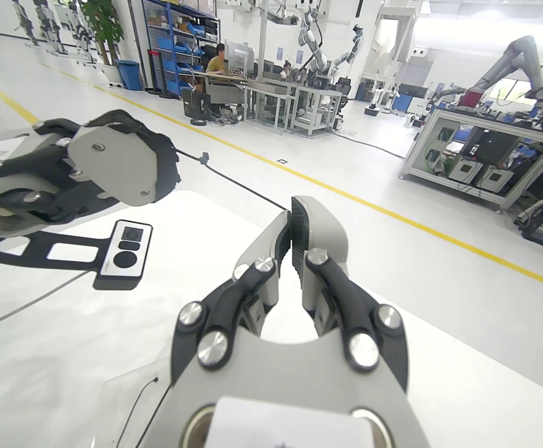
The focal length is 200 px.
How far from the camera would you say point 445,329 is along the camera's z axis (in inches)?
40.88

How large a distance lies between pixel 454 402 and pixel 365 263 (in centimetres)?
116.7

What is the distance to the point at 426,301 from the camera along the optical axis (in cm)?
116.6

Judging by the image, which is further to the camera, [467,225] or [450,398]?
[467,225]

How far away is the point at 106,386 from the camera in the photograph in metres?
0.265

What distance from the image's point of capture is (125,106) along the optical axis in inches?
138.30

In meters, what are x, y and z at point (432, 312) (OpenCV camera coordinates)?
(0.941, 0.513, 1.113)

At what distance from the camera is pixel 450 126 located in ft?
6.970

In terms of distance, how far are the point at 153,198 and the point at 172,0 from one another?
18.537 feet

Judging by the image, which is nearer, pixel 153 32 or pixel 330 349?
pixel 330 349

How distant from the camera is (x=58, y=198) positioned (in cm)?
13.2

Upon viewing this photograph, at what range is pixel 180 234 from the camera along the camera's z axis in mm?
469

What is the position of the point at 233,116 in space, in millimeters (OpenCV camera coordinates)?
(-713, -2077, 3729)

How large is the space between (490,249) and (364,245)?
1217 millimetres

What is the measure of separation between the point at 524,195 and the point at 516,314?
189.0 centimetres

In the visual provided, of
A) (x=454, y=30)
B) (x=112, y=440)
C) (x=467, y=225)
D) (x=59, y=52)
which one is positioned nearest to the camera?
(x=112, y=440)

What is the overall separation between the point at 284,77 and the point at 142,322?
4.567 m

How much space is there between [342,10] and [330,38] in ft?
2.390

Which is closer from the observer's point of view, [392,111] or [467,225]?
[467,225]

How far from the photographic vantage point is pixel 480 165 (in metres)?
2.077

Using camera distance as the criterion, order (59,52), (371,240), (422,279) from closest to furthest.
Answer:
1. (422,279)
2. (371,240)
3. (59,52)

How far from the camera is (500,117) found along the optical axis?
1.970 m

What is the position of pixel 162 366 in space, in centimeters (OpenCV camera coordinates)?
(-13.6, 18.0, 28.3)
